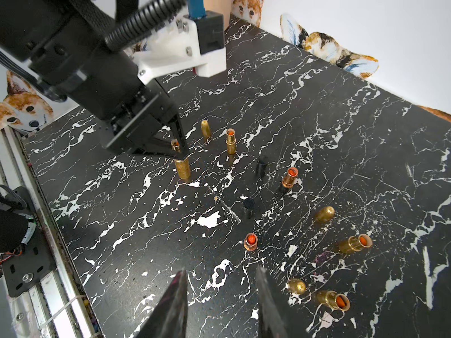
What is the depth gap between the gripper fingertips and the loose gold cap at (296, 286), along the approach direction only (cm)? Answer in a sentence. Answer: The approach-axis offset between the TCP and the loose gold cap at (296, 286) is 10.3 cm.
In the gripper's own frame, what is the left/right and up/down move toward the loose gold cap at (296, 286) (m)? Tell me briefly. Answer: Move 0.099 m right and 0.159 m down.
